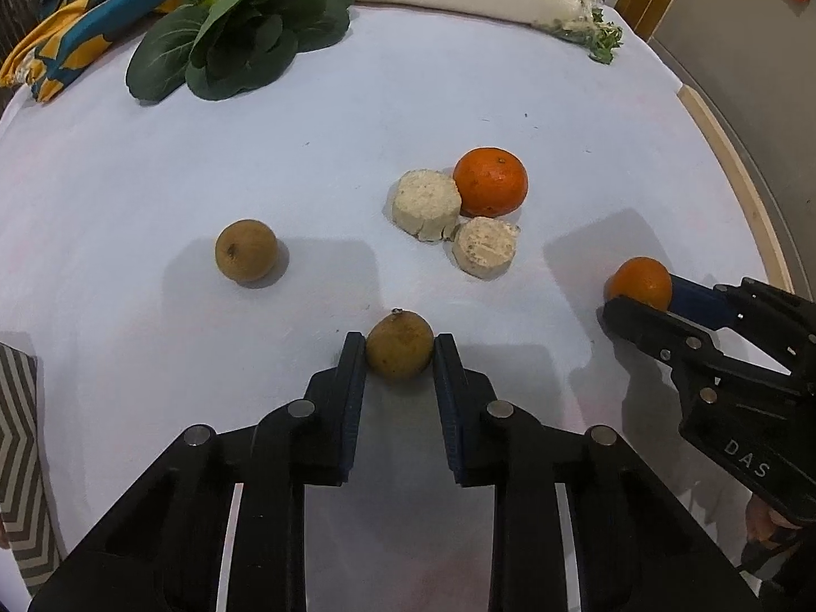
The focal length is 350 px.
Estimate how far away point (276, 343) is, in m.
0.13
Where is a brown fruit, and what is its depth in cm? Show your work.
Location: (400, 343)
Edges: (375, 371), (425, 321)
Apparent span = √((425 - 375)² + (371 - 321)²) = 71 px
Physical span ≈ 2.4 cm
Depth = focal length × physical span / apparent span = 350 × 2.4 / 71 = 11.8 cm
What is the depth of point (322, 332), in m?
0.13
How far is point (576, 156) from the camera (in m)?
0.19
